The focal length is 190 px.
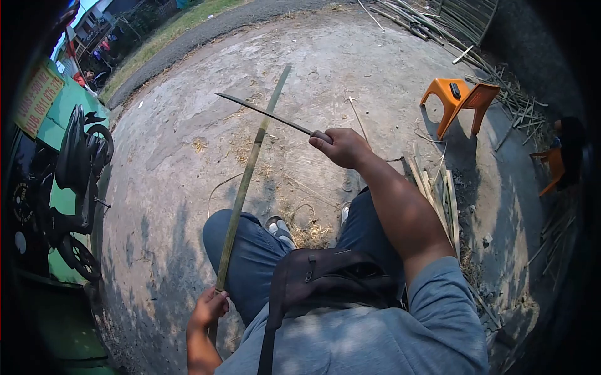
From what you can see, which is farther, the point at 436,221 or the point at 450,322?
the point at 436,221

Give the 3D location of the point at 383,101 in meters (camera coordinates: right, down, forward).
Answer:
(0.475, -0.521, 0.953)

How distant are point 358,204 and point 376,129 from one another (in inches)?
24.60

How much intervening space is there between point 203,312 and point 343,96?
1.15 m

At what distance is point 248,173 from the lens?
435mm

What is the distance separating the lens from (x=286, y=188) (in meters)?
0.88

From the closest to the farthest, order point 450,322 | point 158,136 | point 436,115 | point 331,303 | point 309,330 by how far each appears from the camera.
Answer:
point 450,322
point 309,330
point 331,303
point 436,115
point 158,136

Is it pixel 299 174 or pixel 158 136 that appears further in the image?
pixel 158 136

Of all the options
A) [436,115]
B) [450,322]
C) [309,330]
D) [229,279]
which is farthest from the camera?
[436,115]

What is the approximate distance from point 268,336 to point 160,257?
3.233ft

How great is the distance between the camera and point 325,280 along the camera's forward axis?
26.2cm

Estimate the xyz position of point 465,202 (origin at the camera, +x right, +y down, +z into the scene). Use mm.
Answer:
(852, 58, 733)

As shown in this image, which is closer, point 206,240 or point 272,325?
point 272,325

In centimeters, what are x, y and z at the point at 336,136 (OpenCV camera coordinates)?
(7.4, -11.6, 38.8)

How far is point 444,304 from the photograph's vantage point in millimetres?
181

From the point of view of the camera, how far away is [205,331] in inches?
12.42

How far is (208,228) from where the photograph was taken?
1.439ft

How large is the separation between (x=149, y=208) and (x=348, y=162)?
116.0 centimetres

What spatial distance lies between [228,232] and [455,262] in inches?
17.96

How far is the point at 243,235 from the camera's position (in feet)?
1.43

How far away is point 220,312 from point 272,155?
0.73 m

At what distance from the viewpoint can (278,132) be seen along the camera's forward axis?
3.179 ft

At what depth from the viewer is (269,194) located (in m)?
0.87
